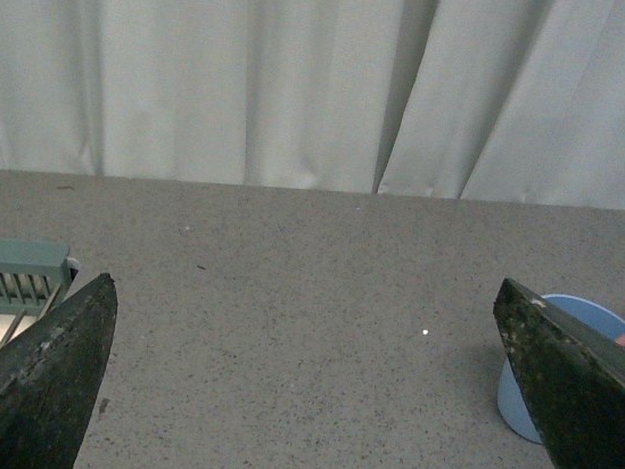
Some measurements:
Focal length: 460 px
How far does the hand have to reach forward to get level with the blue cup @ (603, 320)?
Roughly 17.5 centimetres.
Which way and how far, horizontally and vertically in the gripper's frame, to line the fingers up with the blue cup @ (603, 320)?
25.3 centimetres right / 18.1 centimetres down.
